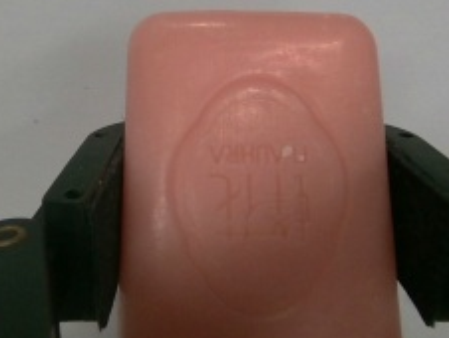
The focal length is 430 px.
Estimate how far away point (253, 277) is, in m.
0.076
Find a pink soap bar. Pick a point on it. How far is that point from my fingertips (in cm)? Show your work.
Where the fingertips would meet: pixel (239, 158), depth ≈ 11.4 cm
Pink soap bar: pixel (259, 265), depth ≈ 7.6 cm
Ahead = object depth − fingertip depth = 7.6 − 11.4 = -3.8 cm
Right of the fingertips ≈ 0.0 cm
Down from the fingertips ≈ 1.7 cm
Straight-line distance = √(ahead² + right² + down²) = √((-3.8)² + 0.0² + 1.7²) = 4.2 cm
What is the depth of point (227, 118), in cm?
8.1
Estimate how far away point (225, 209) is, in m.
0.078
